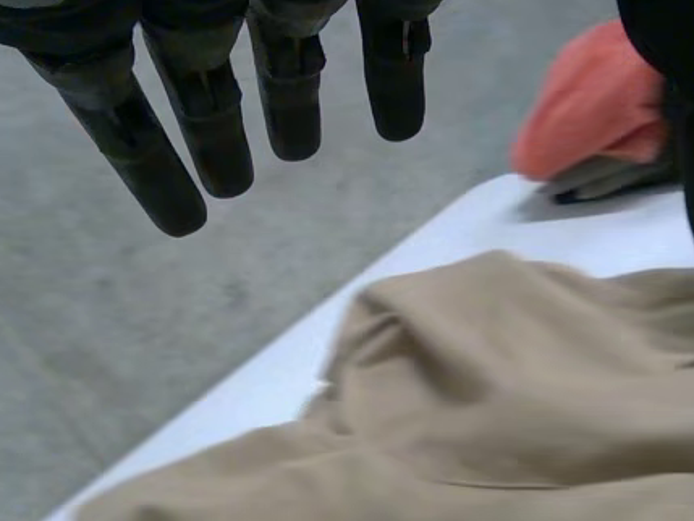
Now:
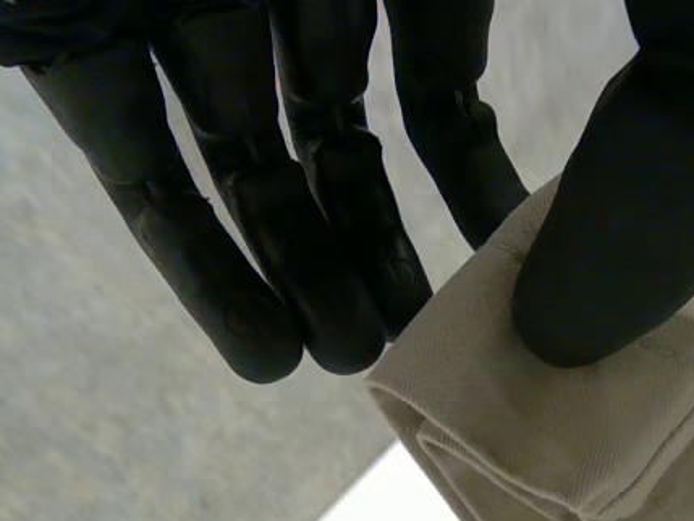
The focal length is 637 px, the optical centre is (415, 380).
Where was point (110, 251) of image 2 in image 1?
out of view
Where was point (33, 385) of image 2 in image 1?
out of view
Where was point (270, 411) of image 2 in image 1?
out of view
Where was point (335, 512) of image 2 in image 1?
out of view
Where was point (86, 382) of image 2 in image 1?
out of view
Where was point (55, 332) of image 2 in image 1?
out of view
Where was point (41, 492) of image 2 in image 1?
out of view
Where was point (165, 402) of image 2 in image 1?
out of view
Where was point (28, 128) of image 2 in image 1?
out of view
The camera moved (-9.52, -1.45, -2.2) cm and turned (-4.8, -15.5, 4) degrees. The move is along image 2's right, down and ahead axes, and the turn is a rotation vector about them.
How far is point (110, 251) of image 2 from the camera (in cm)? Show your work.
In image 1: out of view, so can't triangulate
Depth by eye: about 56.2 cm
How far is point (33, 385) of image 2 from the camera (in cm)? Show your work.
In image 1: out of view, so can't triangulate
Depth by eye: about 54.7 cm
